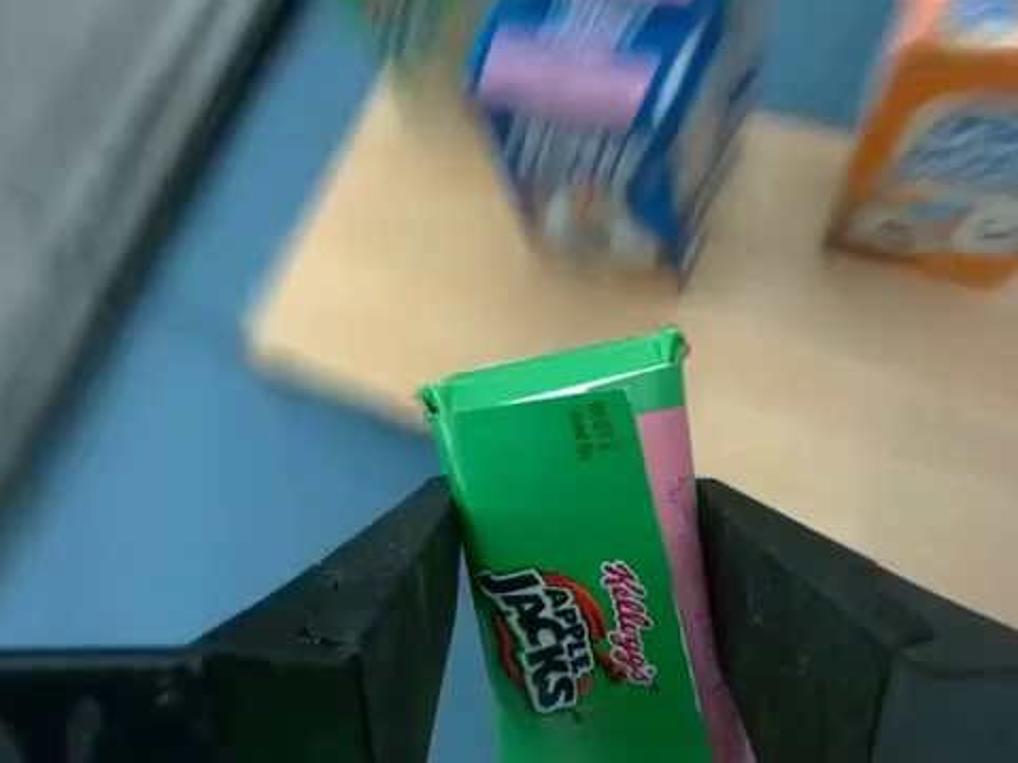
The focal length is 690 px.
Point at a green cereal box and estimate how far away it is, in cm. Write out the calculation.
Position in the image: (562, 424)
Edge pixels: (472, 582), (697, 546)
Apparent span = sqrt((697 - 472)**2 + (582 - 546)**2) = 228 px
Physical span ~ 3.2 cm
Depth = focal length * physical span / apparent span = 690 * 3.2 / 228 = 9.7 cm
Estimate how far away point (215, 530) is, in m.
0.372
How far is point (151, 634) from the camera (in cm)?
36.1
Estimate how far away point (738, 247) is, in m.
0.317
